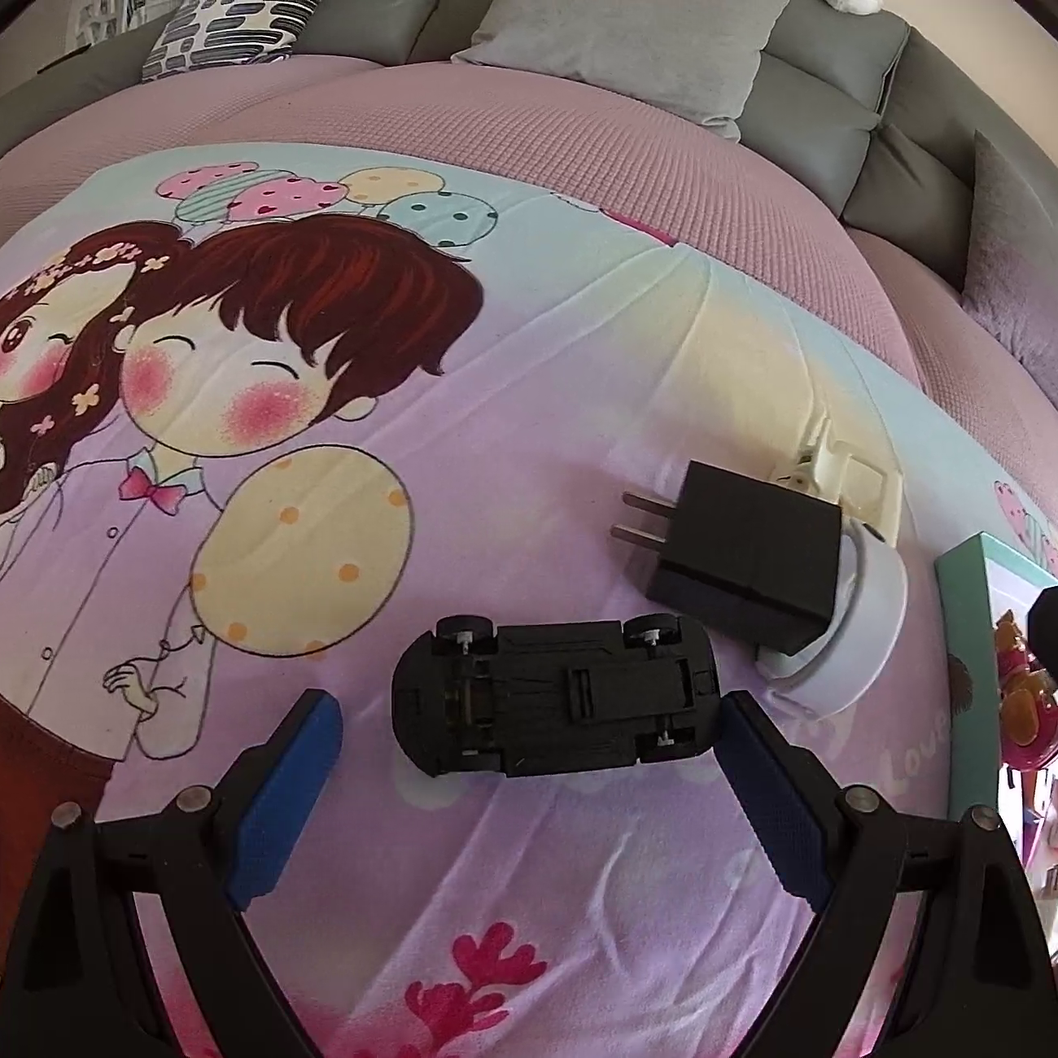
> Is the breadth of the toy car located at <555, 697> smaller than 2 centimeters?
No.
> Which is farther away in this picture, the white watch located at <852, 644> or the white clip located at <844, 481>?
The farther one is the white clip.
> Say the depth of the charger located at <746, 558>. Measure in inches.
That's 4.8 inches.
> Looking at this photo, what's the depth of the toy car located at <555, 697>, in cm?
Roughly 10.4 centimeters.
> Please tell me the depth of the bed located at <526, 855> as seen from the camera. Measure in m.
Depth: 0.107 meters.
